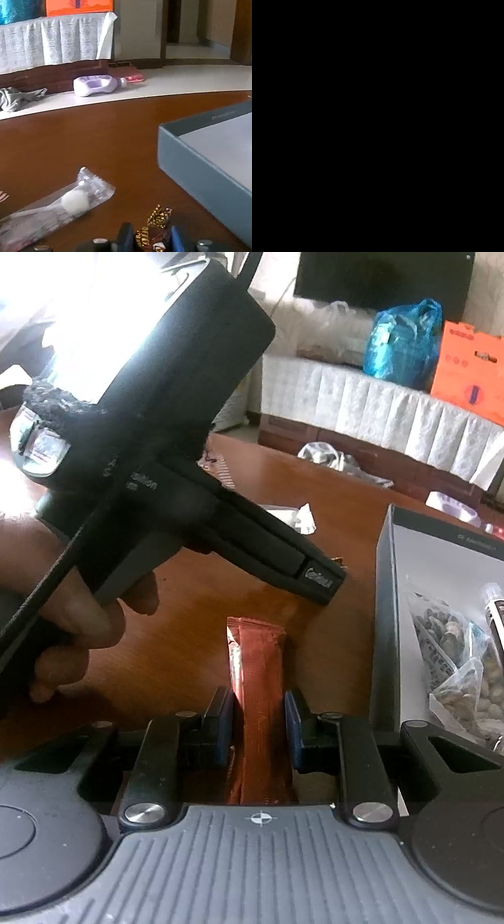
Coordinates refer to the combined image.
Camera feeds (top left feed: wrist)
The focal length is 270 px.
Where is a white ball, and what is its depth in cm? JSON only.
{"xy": [75, 200], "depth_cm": 20.1}
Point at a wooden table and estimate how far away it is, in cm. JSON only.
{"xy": [74, 150], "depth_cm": 26.8}
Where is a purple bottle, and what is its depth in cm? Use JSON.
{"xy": [98, 86], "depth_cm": 169.3}
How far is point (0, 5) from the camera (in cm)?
132.1
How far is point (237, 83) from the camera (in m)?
2.168
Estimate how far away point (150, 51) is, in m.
2.293
